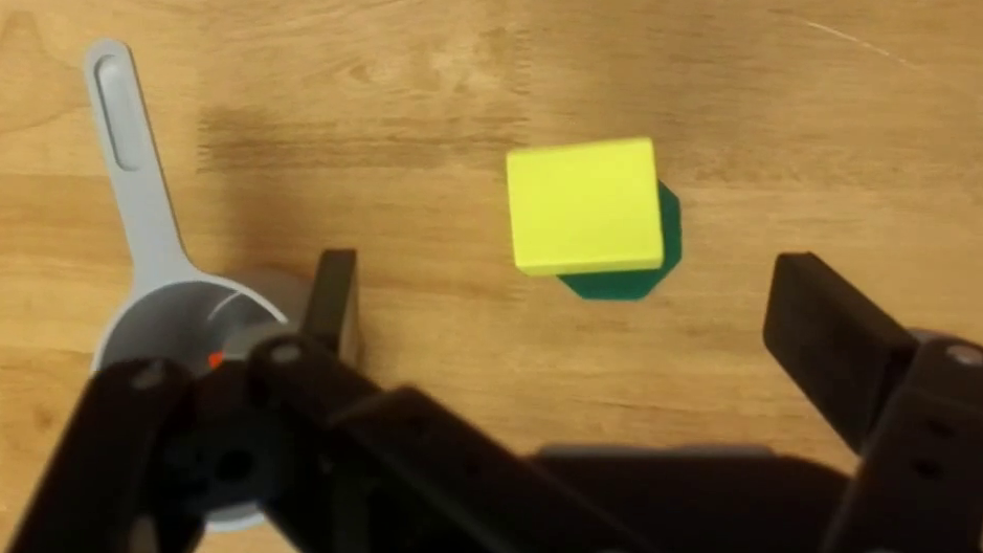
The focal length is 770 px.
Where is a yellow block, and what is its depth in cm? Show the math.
Pixel: (584, 205)
Edge pixels: (511, 216), (657, 202)
Span in the image = √((657 − 511)² + (216 − 202)²) = 147 px
Physical span ≈ 3.3 cm
Distance = focal length × physical span / span in the image = 770 × 3.3 / 147 = 17.3 cm
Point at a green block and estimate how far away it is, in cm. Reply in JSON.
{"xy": [617, 287], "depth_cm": 20.4}
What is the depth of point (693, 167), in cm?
27.5
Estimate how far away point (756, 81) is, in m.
0.269
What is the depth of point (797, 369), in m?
0.149
